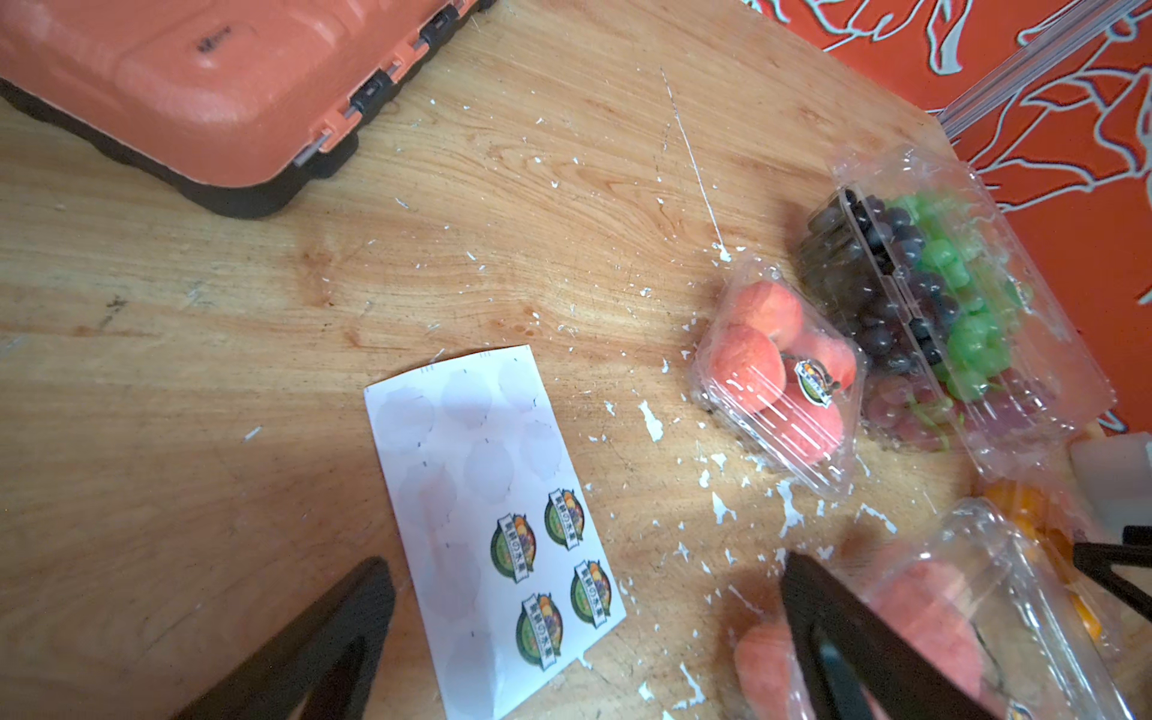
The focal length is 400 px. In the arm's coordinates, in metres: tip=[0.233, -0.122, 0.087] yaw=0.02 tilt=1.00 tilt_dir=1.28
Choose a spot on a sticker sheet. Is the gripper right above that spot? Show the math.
Sticker sheet: pixel (474, 498)
Where the gripper would land: (502, 570)
Offset right in the image ≈ -0.014 m
Offset up in the image ≈ 0.024 m
Image right, in the arm's axes = (cos(yaw), sin(yaw)) = (cos(0.02), sin(0.02)) = (1.000, 0.020)
Image up, in the arm's axes = (-sin(yaw), cos(yaw)) = (-0.020, 1.000)
Move = offset right × image right + offset up × image up = -0.014 × (1.000, 0.020) + 0.024 × (-0.020, 1.000) = (-0.014, 0.024) m
Goal = tip + move = (0.233, -0.122) + (-0.014, 0.024) = (0.219, -0.098) m
Distance to move = √((-0.014)² + 0.024²) = 0.028 m
Lined up (within 0.02 m)? 0.028 ≥ 0.02, so no
